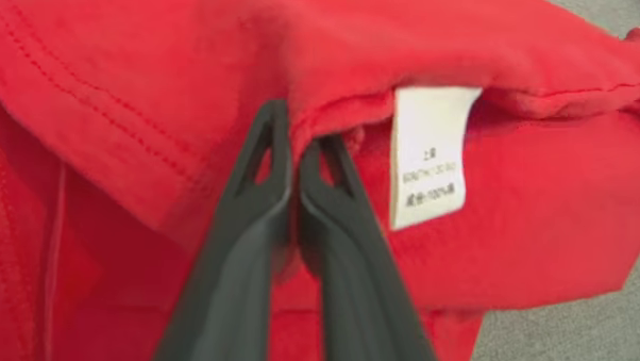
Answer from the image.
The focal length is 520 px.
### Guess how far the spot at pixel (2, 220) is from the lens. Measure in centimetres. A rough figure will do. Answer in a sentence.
Measured from the camera, the spot at pixel (2, 220) is 12 cm away.

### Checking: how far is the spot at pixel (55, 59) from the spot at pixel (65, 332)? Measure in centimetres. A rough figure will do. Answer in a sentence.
The straight-line distance between the spot at pixel (55, 59) and the spot at pixel (65, 332) is 7 cm.

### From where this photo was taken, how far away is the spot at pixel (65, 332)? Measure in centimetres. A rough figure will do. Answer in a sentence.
Looking through the camera, the spot at pixel (65, 332) is about 13 cm away.

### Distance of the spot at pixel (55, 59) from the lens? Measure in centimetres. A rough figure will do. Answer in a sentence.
The photo places the spot at pixel (55, 59) at a depth of 13 cm.

